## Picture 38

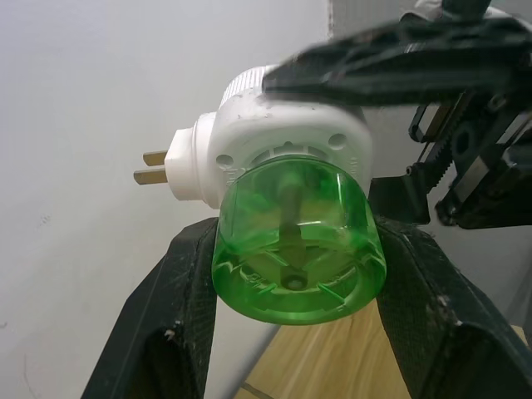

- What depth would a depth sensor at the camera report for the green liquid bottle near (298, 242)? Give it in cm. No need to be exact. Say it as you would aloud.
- Seven centimetres.
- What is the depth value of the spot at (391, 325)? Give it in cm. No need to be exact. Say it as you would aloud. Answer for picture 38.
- Eight centimetres.
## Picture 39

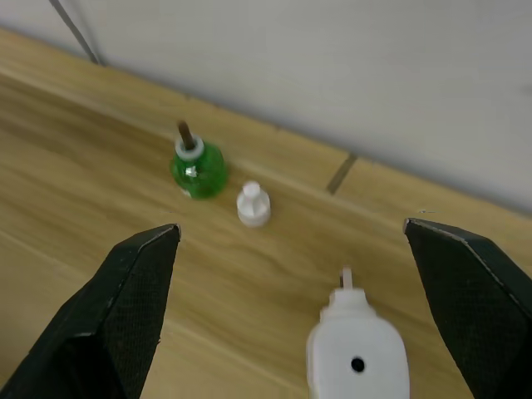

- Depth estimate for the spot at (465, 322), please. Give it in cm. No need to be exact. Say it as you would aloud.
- Seven centimetres.
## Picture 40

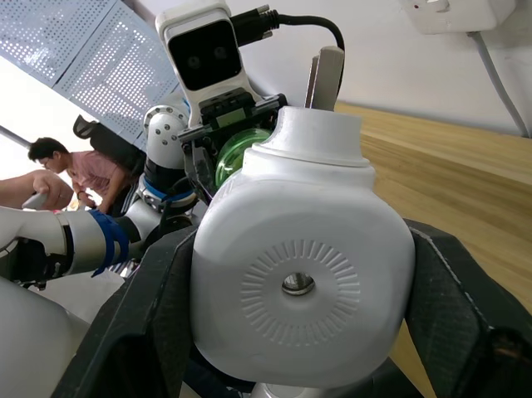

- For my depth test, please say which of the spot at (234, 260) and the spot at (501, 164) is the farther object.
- The spot at (501, 164).
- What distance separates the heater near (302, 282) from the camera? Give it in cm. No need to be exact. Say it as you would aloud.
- Eight centimetres.
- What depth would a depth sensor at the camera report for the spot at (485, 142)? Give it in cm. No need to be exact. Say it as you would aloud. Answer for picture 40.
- Forty-four centimetres.
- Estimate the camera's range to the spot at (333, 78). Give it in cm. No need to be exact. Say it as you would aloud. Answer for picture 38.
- Nine centimetres.
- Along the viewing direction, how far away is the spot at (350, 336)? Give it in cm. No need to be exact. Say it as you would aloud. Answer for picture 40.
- Eight centimetres.
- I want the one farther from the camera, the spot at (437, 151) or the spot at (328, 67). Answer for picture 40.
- The spot at (437, 151).
